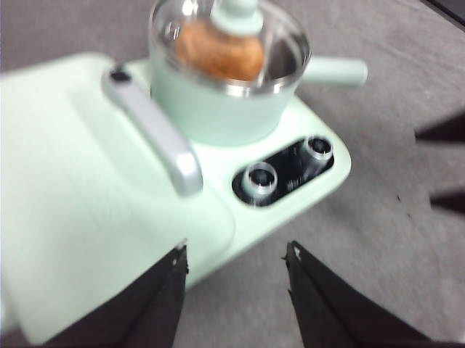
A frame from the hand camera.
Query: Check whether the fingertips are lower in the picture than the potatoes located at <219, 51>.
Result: Yes
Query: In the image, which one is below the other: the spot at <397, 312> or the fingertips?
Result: The spot at <397, 312>
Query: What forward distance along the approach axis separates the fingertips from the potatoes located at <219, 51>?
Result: ~24.5 centimeters
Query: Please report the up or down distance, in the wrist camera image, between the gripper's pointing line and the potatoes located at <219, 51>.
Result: Up: 7.1 centimeters
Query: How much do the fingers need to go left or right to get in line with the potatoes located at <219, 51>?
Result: Left: 2.0 centimeters
